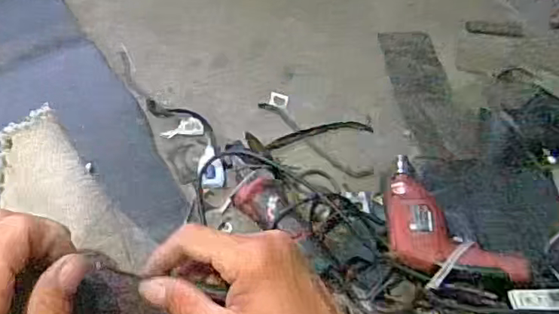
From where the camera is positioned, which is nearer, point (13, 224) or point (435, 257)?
point (13, 224)

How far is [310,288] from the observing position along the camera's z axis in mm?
318

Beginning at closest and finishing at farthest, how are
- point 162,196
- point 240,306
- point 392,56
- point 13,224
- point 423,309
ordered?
point 13,224
point 240,306
point 423,309
point 162,196
point 392,56

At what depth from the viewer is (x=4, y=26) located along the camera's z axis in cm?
92.4

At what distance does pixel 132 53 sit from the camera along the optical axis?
0.98 metres

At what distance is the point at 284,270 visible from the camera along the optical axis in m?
0.31

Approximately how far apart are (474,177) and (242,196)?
379 mm

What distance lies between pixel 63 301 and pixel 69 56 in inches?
29.88

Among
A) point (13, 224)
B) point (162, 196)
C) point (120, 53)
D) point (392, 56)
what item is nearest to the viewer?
point (13, 224)

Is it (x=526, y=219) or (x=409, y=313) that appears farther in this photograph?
(x=526, y=219)

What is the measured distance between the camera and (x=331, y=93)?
104.4 cm

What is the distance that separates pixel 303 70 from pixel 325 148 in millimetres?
158

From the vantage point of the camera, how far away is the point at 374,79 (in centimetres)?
108.6

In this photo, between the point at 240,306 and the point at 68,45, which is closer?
the point at 240,306

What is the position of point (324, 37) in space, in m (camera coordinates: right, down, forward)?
(0.082, -0.238, 1.126)

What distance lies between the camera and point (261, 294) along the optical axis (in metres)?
0.30

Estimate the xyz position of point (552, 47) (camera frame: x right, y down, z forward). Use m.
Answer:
(0.492, -0.204, 1.137)

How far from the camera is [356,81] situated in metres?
1.07

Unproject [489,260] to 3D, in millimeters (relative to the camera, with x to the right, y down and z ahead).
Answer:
(276, 139, 822)

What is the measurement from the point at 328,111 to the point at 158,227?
377mm

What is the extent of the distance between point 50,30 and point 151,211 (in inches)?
15.11

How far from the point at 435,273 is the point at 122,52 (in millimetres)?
624

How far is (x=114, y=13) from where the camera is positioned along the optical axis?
3.272 ft
